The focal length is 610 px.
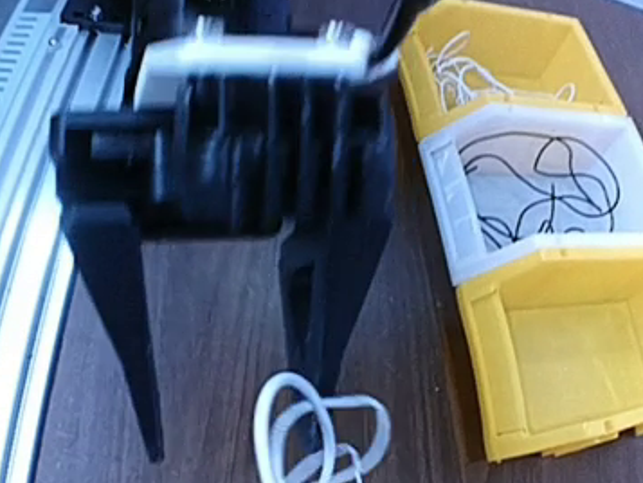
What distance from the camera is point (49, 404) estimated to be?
33.5cm

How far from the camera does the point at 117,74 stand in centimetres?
47.0

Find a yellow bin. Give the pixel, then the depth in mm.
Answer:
(498, 15), 493 mm

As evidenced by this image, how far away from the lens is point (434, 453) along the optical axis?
0.373 m

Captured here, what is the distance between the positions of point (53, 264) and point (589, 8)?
0.674 metres

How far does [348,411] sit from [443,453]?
6.9cm

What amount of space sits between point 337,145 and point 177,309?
251 millimetres

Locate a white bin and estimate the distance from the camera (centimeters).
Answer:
[449, 200], 42.7 centimeters

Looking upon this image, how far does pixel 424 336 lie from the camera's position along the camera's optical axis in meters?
0.413

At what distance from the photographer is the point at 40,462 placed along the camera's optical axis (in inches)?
12.48

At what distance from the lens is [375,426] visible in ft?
1.230

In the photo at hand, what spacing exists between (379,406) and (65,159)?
10.78 inches

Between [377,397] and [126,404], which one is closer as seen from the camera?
[126,404]

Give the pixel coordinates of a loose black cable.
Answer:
[553,182]

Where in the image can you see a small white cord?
(463, 65)

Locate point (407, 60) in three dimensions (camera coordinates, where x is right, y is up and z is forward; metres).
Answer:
(0.074, 0.151, 0.495)

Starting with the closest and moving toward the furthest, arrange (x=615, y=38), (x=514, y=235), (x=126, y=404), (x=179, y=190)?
(x=179, y=190) < (x=126, y=404) < (x=514, y=235) < (x=615, y=38)

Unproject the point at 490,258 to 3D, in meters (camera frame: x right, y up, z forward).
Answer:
(0.111, -0.011, 0.392)

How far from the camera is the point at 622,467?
0.392 m

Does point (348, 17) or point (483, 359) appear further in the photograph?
point (348, 17)

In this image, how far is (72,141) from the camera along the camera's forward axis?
152 millimetres
